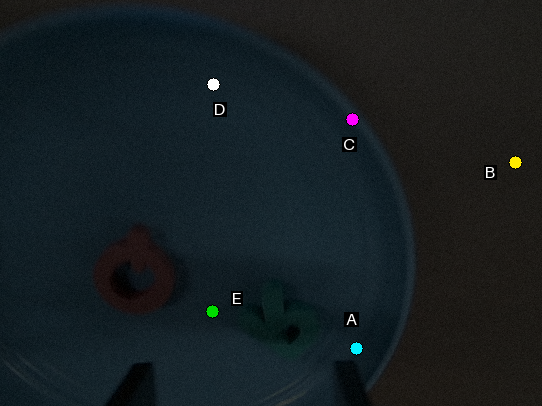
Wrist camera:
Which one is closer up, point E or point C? Point C.
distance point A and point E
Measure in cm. 6.4 cm.
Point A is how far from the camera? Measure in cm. 19.1 cm.
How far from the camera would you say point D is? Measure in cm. 16.0 cm.
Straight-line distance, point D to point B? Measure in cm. 12.4 cm.
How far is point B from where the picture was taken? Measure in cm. 18.2 cm.
